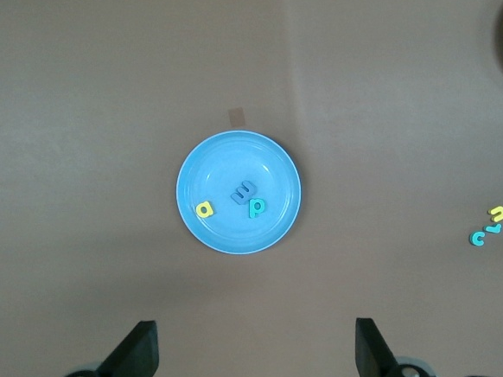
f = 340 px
> Quick one: fingertip distance to the blue plate at [233, 162]? In mm, please. Leave out the unit.
406
